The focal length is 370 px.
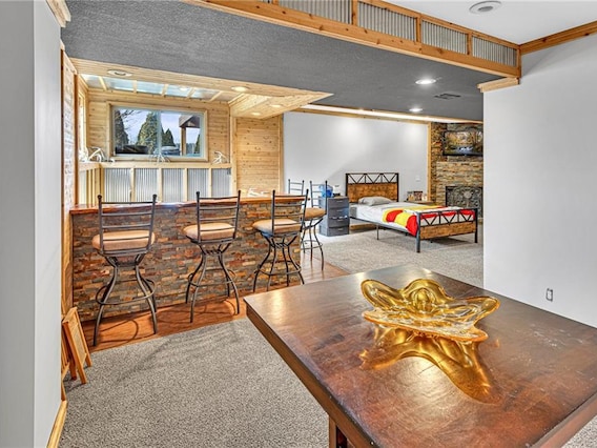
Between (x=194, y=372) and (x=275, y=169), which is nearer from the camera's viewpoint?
(x=194, y=372)

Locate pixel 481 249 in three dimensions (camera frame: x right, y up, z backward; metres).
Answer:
(3.34, -0.47, -6.69)

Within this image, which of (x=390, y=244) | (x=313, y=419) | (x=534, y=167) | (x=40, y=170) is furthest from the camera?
(x=390, y=244)

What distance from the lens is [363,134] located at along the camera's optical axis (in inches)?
361

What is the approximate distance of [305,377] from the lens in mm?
1137

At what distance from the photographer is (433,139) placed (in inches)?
399

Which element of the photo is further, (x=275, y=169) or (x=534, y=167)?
(x=275, y=169)

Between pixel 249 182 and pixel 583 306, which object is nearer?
pixel 583 306

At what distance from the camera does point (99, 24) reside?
2.72 metres

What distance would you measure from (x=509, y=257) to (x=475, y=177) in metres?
7.56

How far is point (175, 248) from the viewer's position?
400 cm

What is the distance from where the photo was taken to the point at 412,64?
365 centimetres

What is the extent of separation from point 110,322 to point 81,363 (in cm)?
110

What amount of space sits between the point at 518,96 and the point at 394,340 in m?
3.19

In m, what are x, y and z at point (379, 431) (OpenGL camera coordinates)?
(0.19, -0.48, -0.85)

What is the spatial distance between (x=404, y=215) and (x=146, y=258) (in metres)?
4.92

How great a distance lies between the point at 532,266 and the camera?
134 inches

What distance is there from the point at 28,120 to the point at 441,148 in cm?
1027

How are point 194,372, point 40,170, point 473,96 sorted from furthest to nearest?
point 473,96, point 194,372, point 40,170

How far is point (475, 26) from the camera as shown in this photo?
2.94m

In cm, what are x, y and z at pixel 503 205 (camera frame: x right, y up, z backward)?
(204, 18, -363)

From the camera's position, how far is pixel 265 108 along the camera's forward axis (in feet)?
22.2

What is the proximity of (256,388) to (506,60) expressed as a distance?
11.2 ft
